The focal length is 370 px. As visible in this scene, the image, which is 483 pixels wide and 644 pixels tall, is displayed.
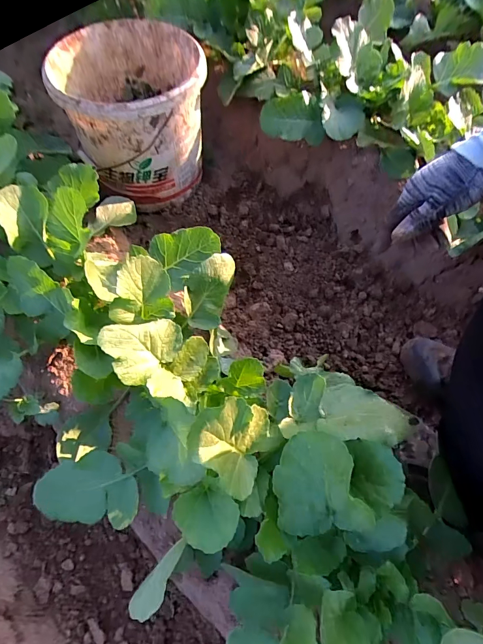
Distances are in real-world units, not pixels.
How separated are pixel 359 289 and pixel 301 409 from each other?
1.114 ft

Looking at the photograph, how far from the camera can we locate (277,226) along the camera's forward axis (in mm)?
789

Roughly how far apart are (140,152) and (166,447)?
19.76 inches

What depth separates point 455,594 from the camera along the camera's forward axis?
1.385 ft

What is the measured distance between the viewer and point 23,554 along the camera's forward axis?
0.56 meters

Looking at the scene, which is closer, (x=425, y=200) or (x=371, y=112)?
(x=425, y=200)

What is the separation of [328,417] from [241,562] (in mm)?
202

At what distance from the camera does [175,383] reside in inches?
17.82

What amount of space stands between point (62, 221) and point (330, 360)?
0.47 metres

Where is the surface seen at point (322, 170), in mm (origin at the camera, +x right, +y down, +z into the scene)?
(163, -304, 735)

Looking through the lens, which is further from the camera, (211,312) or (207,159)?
(207,159)

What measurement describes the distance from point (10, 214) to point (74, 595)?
1.825ft

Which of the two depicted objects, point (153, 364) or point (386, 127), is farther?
point (386, 127)

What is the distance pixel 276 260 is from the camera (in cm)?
73.7

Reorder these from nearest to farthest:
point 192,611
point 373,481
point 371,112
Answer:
point 373,481 < point 192,611 < point 371,112

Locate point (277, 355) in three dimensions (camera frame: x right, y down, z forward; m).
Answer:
(0.061, 0.058, 0.630)

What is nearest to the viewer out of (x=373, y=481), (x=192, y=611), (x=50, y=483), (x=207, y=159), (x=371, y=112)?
(x=373, y=481)

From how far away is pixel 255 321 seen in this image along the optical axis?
2.212 ft

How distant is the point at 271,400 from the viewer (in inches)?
18.70

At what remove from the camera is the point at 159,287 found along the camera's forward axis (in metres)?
0.48

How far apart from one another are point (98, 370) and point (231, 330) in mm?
276

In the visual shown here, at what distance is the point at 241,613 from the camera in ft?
1.21

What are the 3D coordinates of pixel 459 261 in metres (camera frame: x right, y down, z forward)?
(0.387, -0.107, 0.651)
